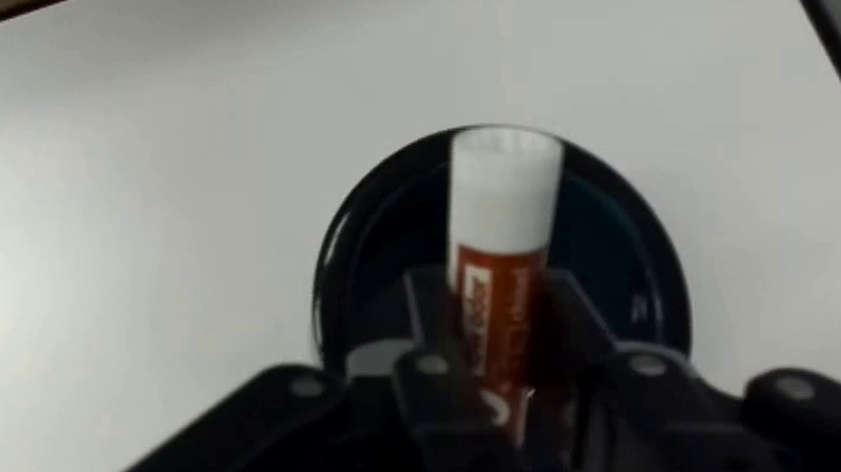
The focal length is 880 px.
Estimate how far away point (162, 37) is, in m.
0.337
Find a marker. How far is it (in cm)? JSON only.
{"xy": [504, 192], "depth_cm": 14.4}
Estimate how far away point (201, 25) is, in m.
0.339
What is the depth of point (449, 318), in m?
0.146
